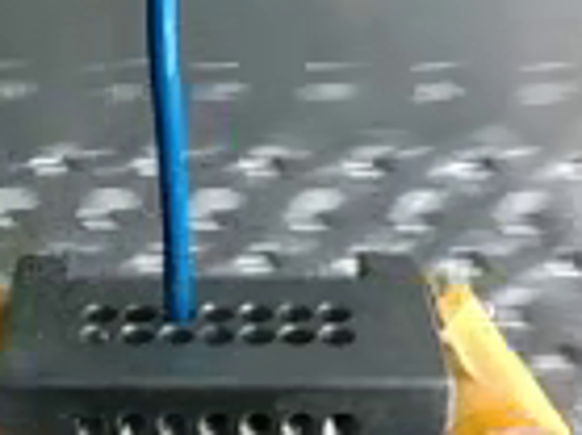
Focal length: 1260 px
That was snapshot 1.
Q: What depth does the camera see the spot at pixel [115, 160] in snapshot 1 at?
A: The depth is 0.238 m.
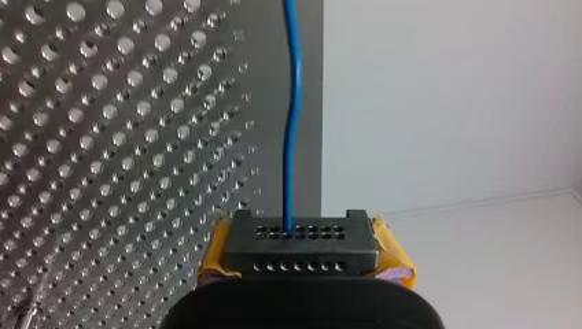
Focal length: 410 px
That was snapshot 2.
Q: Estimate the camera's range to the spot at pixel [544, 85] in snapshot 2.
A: Roughly 1.109 m.
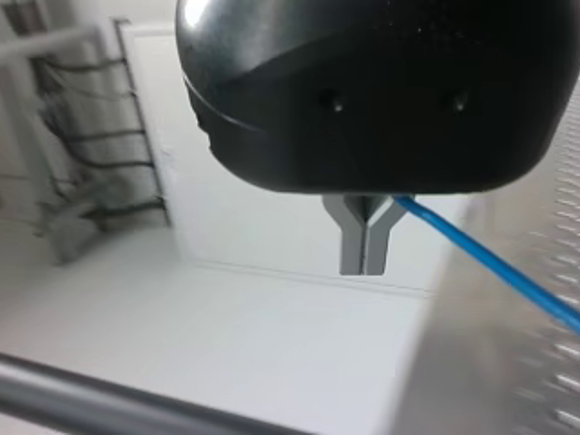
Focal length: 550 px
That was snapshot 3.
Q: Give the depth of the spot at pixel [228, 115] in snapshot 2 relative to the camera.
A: Roughly 0.268 m.
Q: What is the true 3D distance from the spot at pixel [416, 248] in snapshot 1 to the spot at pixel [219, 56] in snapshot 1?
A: About 0.054 m, straight-line.
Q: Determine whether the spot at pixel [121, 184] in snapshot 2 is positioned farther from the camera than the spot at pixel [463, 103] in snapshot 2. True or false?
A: False.
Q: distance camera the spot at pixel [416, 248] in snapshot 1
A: Depth: 0.247 m.
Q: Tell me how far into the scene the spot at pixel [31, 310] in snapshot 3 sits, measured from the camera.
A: Roughly 1.630 m from the viewpoint.
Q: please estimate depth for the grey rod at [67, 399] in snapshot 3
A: The depth is 0.281 m.
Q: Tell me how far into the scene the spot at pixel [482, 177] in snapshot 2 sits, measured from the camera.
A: The depth is 1.277 m.
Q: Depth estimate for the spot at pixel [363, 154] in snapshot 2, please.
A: 1.138 m or so.
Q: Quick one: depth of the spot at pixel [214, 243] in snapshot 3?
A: Maybe 1.671 m.
